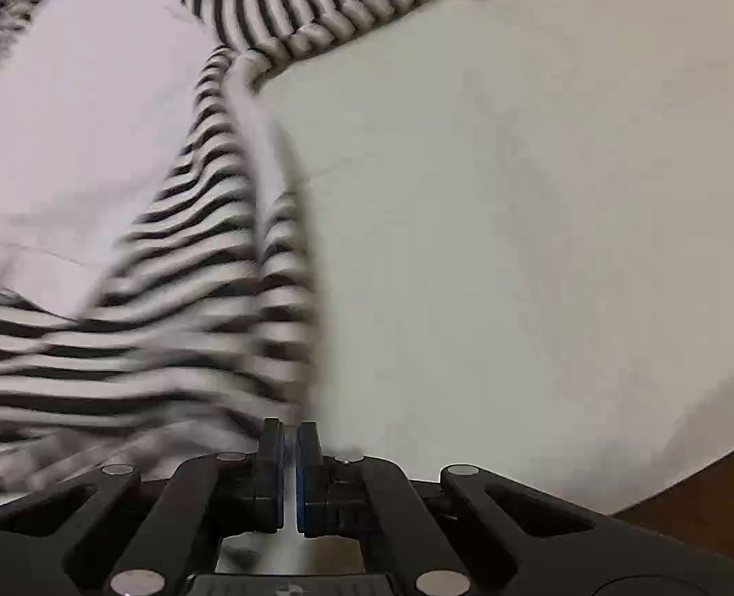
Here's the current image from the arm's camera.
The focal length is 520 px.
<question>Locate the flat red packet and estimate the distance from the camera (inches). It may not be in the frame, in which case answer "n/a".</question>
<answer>n/a</answer>
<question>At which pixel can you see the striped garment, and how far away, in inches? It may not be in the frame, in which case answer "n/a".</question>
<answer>x=226, y=235, 8.9 in</answer>
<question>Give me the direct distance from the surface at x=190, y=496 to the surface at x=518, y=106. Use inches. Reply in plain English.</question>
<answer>Straight-line distance, the surface at x=190, y=496 to the surface at x=518, y=106: 10.0 in.</answer>
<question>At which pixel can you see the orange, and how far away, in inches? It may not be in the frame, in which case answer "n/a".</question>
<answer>n/a</answer>
